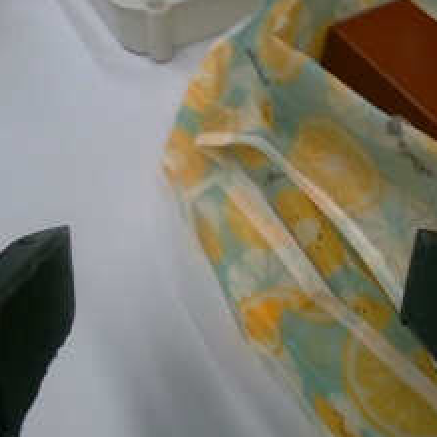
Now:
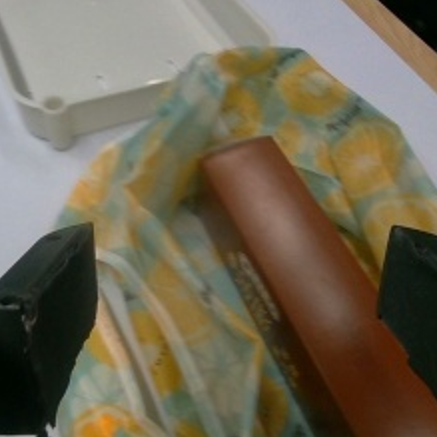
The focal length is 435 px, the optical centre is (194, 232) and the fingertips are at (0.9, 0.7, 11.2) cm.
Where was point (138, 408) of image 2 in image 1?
[310, 282]
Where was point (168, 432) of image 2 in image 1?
[348, 305]
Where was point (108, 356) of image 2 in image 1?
[260, 238]
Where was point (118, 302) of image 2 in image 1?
[254, 190]
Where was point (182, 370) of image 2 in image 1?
[350, 242]
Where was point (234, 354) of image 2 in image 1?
[417, 209]
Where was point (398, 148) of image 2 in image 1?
out of view
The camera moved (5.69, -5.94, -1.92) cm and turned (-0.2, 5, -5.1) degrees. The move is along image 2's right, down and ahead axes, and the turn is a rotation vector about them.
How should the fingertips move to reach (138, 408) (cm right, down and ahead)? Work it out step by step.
Same point in image 1: (310, 282)
Lens distortion: small
Corrected for the turn = (310, 282) rotated by (0.2, -5, 5.1) degrees = (265, 288)
Disparity in x = 265 - 138 = 127 px
Pixels from centre = 265 - 194 = 71 px
Depth = (focal length * move right - pixels from centre * move ahead) / disparity = (435 * 5.69 - 71 * (-1.92)) / 127 = (2475.15 - (-136.32)) / 127 = 2611.47 / 127 = 20.6 cm
Right of the camera = (x - centre x) * depth / focal length = (138 - 194) * 20.6 / 435 = -2.7 cm
Down from the camera = (y - centre y) * depth / focal length = (408 - 232) * 20.6 / 435 = 8.3 cm
Offset = (right, down, depth) - fingertips = (-2.7, 8.3, 20.6) - (0.9, 0.7, 11.2) = (-3.6, 7.6, 9.4) cm
Between the fingers? no
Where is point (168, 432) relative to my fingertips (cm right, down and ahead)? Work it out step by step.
Same point in image 1: (348, 305)
Lens distortion: small
Corrected for the turn = (348, 305) rotated by (0.2, -5, 5.1) degrees = (300, 313)
Disparity in x = 300 - 168 = 132 px
Pixels from centre = 300 - 194 = 106 px
Depth = (focal length * move right - pixels from centre * move ahead) / disparity = (435 * 5.69 - 106 * (-1.92)) / 132 = (2475.15 - (-203.52)) / 132 = 2678.67 / 132 = 20.3 cm
Right of the camera = (x - centre x) * depth / focal length = (168 - 194) * 20.3 / 435 = -1.2 cm
Down from the camera = (y - centre y) * depth / focal length = (432 - 232) * 20.3 / 435 = 9.3 cm
Offset = (right, down, depth) - fingertips = (-1.2, 9.3, 20.3) - (0.9, 0.7, 11.2) = (-2.1, 8.6, 9.1) cm
Between the fingers? no
